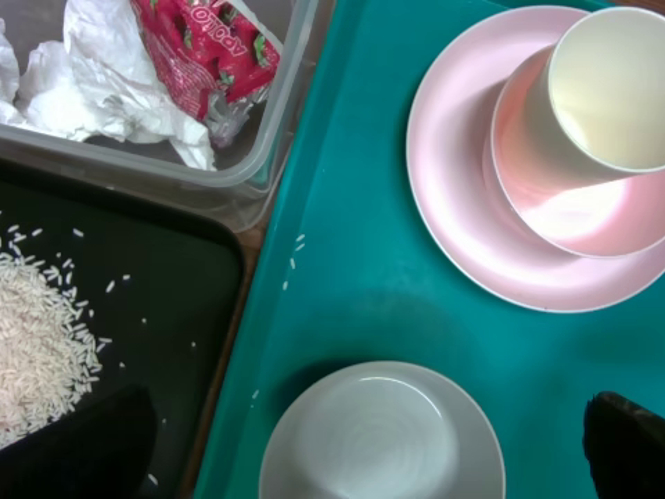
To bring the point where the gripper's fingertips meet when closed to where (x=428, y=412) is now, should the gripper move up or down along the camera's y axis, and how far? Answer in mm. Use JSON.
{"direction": "down", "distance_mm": 61}

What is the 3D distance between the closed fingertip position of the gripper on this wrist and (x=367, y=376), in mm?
163

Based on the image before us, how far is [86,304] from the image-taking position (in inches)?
10.55

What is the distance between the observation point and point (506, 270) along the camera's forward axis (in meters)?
0.260

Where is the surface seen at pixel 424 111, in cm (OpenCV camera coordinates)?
(5.4, -8.0, 25.7)

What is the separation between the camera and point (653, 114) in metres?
0.201

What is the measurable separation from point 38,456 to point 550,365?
0.269m

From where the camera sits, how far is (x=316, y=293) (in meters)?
0.269

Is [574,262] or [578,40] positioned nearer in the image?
[578,40]

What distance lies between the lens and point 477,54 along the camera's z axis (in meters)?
0.268

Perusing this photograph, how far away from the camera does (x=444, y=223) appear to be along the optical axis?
257mm

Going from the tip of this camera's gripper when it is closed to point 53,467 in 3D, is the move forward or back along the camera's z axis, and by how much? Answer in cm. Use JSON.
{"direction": "back", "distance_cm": 2.5}

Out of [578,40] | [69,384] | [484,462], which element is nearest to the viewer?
[578,40]

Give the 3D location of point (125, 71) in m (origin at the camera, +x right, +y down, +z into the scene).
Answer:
(-0.104, -0.091, 0.238)

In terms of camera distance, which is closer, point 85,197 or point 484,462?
point 484,462

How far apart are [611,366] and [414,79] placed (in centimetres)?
21.9

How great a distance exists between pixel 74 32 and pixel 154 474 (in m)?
0.239

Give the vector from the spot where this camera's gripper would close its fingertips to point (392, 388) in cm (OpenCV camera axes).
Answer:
(2.8, 4.7, 16.6)

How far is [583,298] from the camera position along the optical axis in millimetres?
255

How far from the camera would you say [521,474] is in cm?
26.0

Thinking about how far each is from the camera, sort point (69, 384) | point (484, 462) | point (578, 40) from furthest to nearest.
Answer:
point (69, 384) → point (484, 462) → point (578, 40)

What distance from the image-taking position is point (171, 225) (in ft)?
0.881

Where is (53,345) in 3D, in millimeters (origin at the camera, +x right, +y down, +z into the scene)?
(-155, 54, 265)

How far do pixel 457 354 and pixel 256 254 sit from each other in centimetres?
13.4

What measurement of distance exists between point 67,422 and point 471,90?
0.863 feet

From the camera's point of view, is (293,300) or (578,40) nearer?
(578,40)

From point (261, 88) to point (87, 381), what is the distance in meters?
0.189
